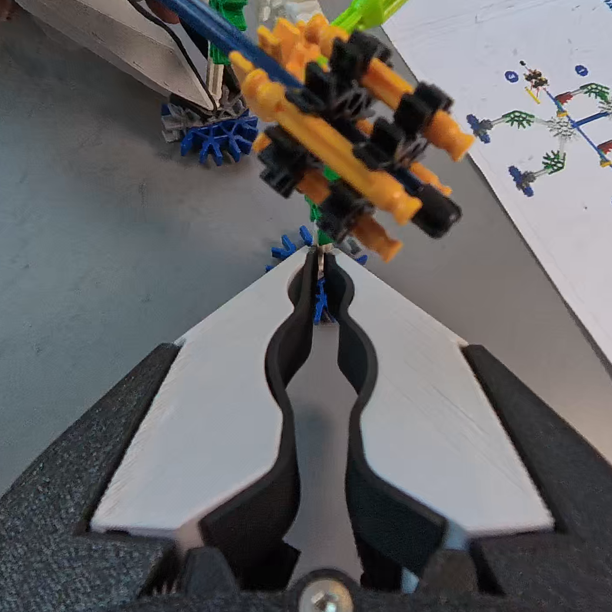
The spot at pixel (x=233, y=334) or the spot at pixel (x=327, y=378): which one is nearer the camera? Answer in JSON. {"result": "spot at pixel (x=233, y=334)"}
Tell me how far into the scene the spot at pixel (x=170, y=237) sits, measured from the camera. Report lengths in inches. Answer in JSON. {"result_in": 7.2}
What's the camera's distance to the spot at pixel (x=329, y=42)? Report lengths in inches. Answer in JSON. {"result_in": 2.8}
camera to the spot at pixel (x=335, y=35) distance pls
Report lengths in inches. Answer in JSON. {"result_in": 2.7}
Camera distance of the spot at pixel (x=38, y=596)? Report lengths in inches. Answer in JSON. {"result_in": 2.3}
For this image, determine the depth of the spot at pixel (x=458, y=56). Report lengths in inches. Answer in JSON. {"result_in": 8.8}
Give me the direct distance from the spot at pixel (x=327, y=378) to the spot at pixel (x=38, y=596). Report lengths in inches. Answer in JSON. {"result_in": 4.6}
